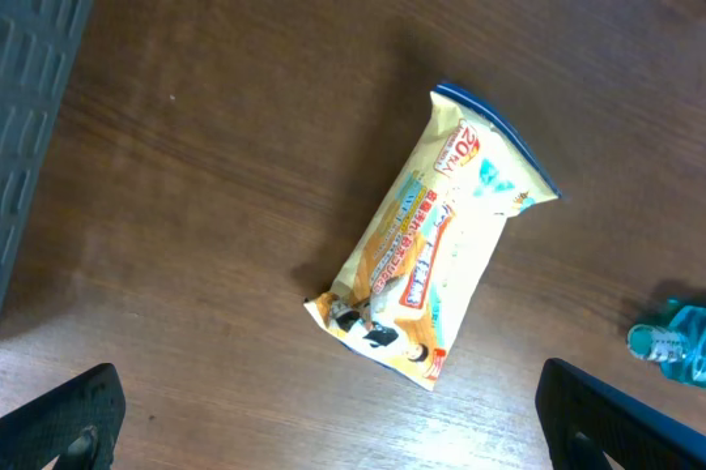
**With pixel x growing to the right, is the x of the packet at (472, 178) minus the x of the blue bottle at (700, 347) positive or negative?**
Negative

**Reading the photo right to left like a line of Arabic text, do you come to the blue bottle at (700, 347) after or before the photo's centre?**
Before

